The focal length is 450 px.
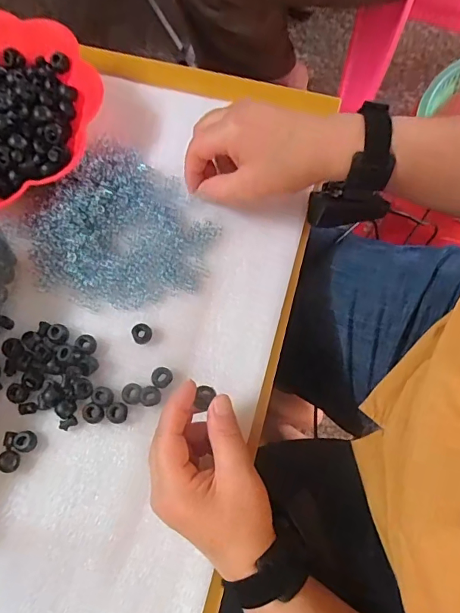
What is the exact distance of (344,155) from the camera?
0.380 meters

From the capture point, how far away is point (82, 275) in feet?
1.338

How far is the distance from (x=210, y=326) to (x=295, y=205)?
0.460 ft

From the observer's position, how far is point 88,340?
38.7 centimetres

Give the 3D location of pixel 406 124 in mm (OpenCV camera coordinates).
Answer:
(142, -142, 386)

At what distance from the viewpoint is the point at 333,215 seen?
0.426m

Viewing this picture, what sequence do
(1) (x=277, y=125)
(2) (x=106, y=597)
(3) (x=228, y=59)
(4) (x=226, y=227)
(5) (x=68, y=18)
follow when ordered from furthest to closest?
(5) (x=68, y=18) → (3) (x=228, y=59) → (4) (x=226, y=227) → (1) (x=277, y=125) → (2) (x=106, y=597)

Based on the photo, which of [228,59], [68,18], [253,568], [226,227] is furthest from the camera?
[68,18]

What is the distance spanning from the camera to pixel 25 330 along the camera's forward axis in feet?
1.314

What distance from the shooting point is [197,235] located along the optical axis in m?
0.425

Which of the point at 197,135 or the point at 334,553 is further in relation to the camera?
the point at 197,135

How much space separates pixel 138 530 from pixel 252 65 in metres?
0.793

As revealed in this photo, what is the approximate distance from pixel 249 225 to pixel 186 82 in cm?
16.9

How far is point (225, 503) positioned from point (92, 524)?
0.133 meters

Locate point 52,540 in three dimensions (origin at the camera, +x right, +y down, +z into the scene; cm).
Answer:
(-14.3, 18.9, 33.6)

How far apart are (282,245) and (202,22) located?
500 mm

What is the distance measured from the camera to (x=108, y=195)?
1.395 ft

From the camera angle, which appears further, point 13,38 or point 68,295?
point 13,38

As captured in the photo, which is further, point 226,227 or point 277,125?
point 226,227

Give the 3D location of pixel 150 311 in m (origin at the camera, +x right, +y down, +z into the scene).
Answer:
(-0.071, 0.008, 0.404)

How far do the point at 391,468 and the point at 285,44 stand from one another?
0.767m

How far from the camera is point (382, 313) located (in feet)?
1.439

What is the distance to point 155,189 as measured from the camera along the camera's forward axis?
0.437 meters
